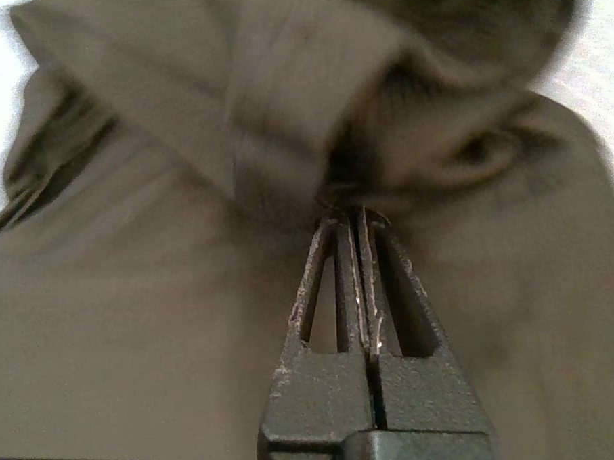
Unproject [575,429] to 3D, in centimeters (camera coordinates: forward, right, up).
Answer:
(13.1, 8.3, -6.2)

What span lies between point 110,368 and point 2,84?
10.2 centimetres

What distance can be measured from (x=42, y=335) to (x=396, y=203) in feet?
0.423

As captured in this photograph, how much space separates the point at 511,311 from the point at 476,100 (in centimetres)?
6.5

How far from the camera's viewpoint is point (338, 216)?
122mm

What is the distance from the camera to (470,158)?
0.436 ft

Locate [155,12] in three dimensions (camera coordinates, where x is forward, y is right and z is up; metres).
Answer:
(0.142, -0.049, 0.071)

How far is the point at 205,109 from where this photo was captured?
0.148m

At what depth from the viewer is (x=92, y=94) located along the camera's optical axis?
145mm

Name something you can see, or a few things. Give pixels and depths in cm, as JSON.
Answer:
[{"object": "garment", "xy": [82, 293], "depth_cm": 15.2}]

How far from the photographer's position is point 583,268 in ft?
0.424

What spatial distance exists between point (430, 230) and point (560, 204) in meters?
0.039

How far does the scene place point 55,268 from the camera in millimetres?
151

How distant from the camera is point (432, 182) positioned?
13.2cm

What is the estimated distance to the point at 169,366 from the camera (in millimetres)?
154
